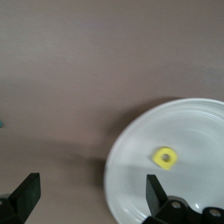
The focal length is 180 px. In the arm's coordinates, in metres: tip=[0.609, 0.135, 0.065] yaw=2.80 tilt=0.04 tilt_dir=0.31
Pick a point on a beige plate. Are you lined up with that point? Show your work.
Beige plate: pixel (217, 121)
Spot straight below the gripper: (99, 151)
Error right in the picture ≈ 0.141 m
Error up in the picture ≈ 0.040 m
Picture right, in the arm's axes = (cos(yaw), sin(yaw)) = (cos(2.80), sin(2.80)) = (-0.942, 0.335)
Picture up, in the arm's axes = (-sin(yaw), cos(yaw)) = (-0.335, -0.942)
Move = error right * picture right + error up * picture up = 0.141 * (-0.942, 0.335) + 0.040 * (-0.335, -0.942) = (-0.146, 0.010) m
Goal = tip + move = (0.609, 0.135) + (-0.146, 0.010) = (0.463, 0.145) m
Length of the move = sqrt((-0.146)^2 + 0.010^2) = 0.146 m
Lined up (within 0.02 m)? 0.146 >= 0.02, so no
